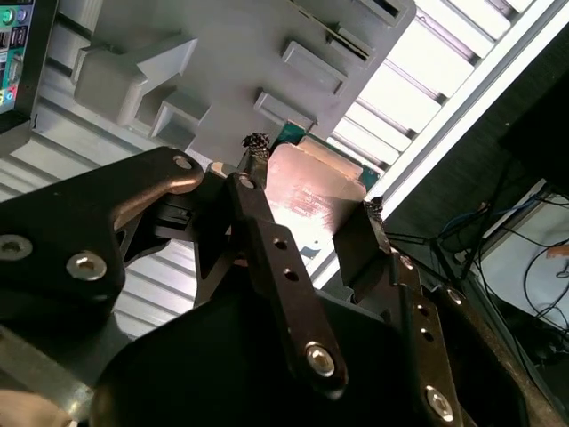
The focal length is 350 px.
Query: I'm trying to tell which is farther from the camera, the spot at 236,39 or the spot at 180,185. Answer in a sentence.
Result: My answer is the spot at 236,39.
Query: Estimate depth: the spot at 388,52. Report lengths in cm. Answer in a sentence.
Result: The camera is 29.5 cm from the spot at 388,52.
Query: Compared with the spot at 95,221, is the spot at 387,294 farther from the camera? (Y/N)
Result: Y
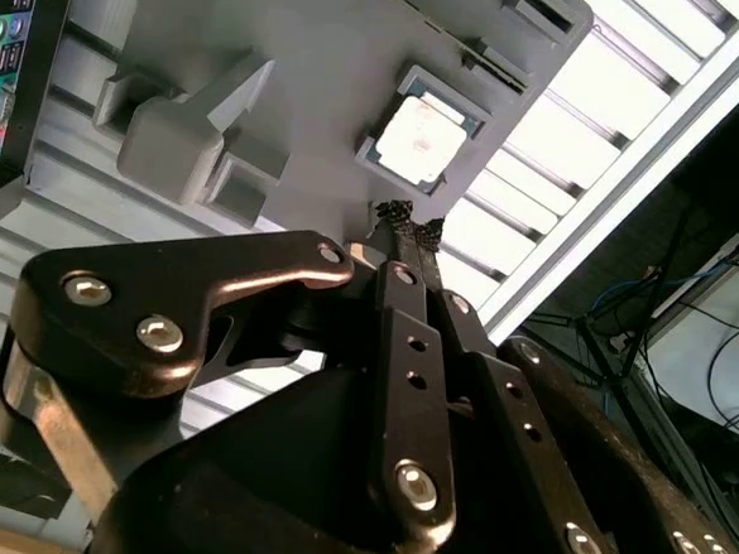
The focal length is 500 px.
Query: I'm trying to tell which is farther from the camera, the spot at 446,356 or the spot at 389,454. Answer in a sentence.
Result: My answer is the spot at 446,356.
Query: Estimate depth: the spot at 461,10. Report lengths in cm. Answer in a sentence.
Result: The camera is 27.2 cm from the spot at 461,10.
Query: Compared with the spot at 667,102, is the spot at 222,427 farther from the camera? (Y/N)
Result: N
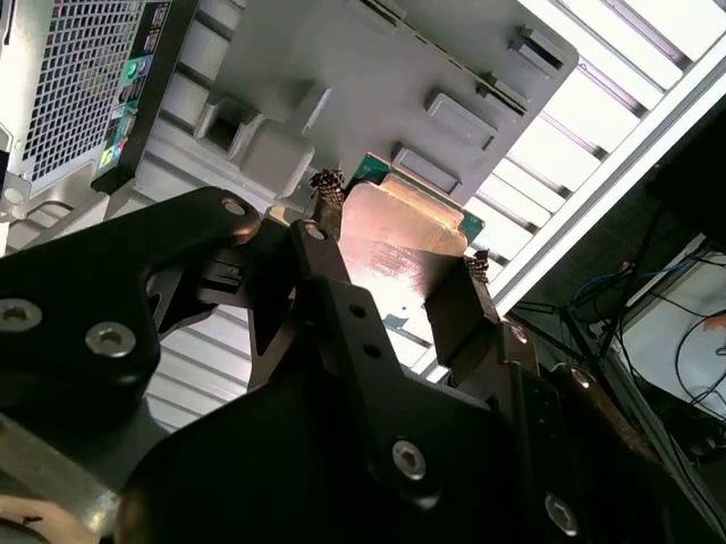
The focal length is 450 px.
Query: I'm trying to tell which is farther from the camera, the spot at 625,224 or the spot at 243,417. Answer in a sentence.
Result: My answer is the spot at 625,224.
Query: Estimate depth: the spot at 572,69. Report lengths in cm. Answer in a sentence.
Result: The camera is 31.9 cm from the spot at 572,69.
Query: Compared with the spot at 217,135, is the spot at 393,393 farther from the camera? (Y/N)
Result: N
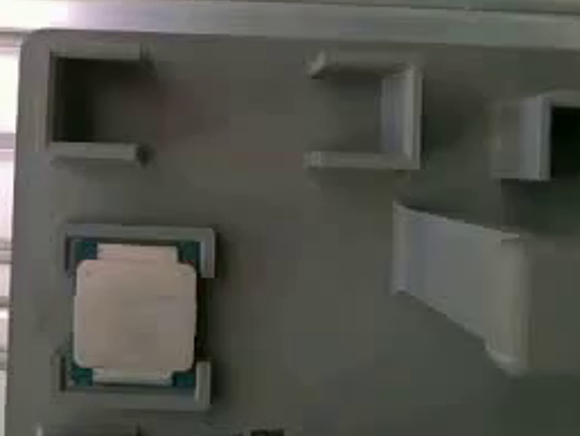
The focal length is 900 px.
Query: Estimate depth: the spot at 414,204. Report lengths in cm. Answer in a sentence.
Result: The camera is 34.3 cm from the spot at 414,204.
